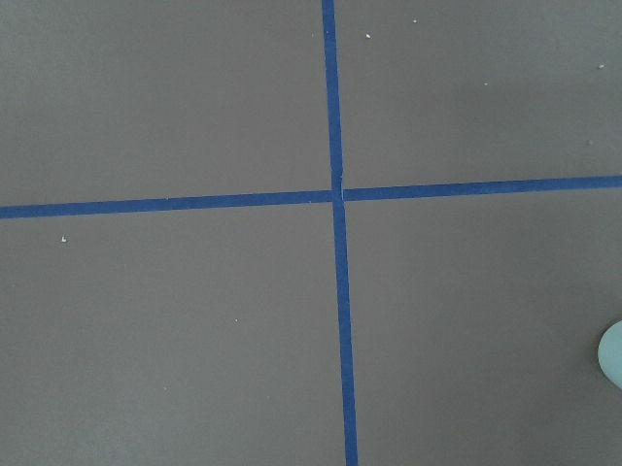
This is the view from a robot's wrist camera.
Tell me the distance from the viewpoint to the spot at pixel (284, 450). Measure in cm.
36.8 cm.

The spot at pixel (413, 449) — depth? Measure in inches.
14.4 in.

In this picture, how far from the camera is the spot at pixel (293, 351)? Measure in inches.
14.4 in.

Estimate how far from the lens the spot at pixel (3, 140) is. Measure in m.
0.362 m.

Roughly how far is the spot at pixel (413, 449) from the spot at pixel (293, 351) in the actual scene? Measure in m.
0.126 m.

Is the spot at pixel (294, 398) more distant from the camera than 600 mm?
No.

